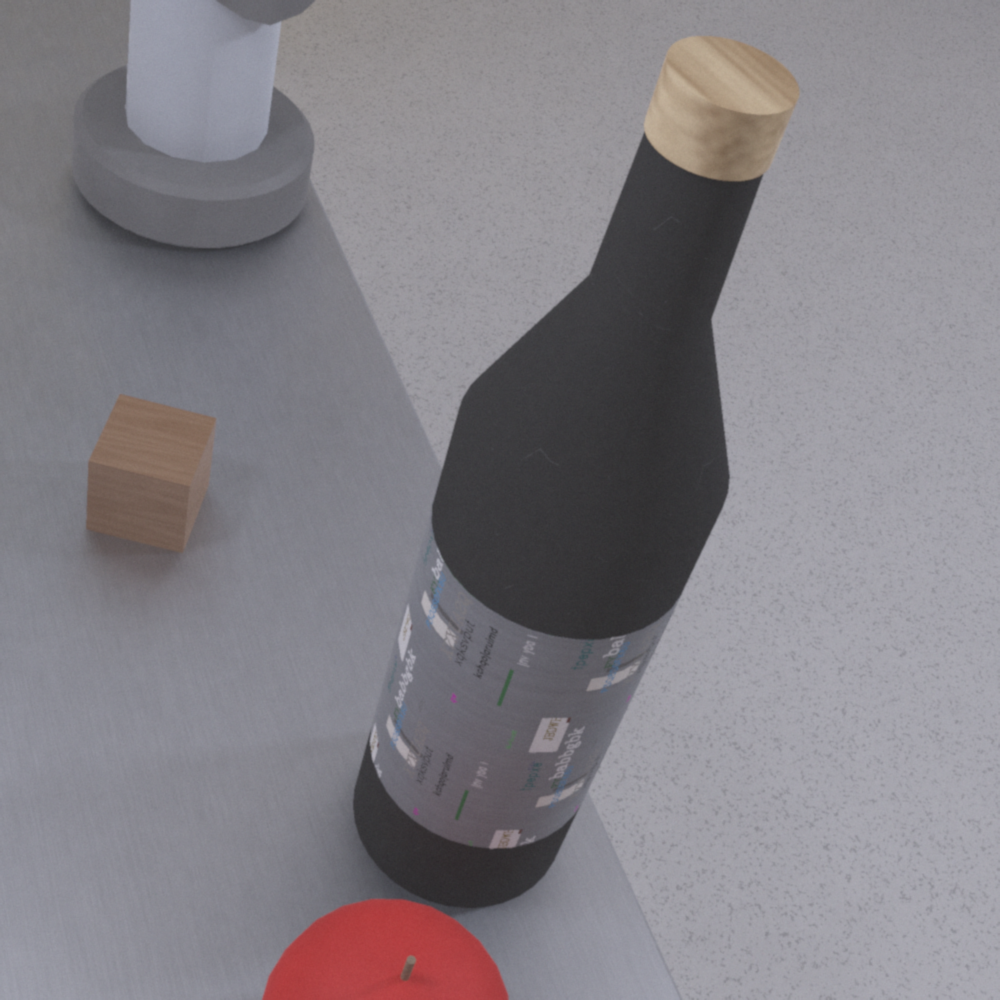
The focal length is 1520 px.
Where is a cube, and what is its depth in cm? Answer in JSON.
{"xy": [149, 473], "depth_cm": 56.6}
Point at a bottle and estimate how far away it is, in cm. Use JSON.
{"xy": [571, 510], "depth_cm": 38.0}
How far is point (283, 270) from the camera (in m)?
0.723
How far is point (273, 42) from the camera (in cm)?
69.0
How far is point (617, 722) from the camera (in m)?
0.464
